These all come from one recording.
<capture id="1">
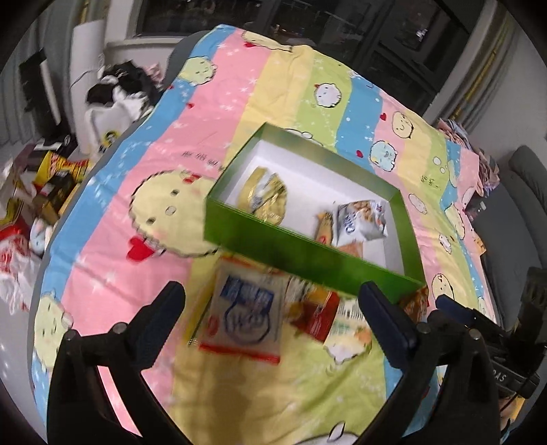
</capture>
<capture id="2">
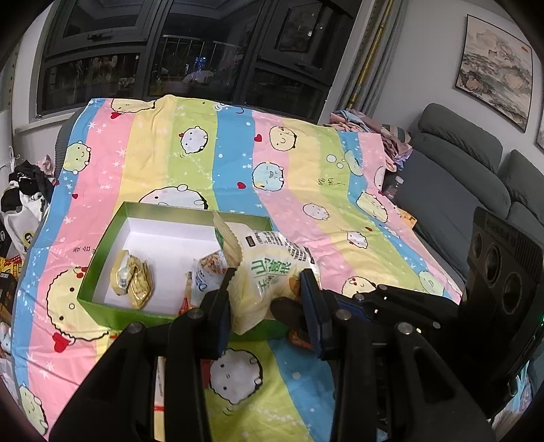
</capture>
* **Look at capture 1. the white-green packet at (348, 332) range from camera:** 0.19 m
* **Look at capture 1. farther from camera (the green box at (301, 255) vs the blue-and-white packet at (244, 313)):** The green box
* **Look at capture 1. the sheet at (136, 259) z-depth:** 0.17 m
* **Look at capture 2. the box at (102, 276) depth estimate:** 0.22 m
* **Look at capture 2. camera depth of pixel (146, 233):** 0.34 m
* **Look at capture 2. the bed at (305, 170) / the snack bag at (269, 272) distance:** 0.60 m
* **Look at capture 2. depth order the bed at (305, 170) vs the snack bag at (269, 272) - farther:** The bed
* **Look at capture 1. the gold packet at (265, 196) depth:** 0.25 m
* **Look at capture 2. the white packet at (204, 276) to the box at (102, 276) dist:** 0.16 m
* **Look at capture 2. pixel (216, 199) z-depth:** 0.49 m
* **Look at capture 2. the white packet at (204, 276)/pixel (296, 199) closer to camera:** The white packet at (204, 276)
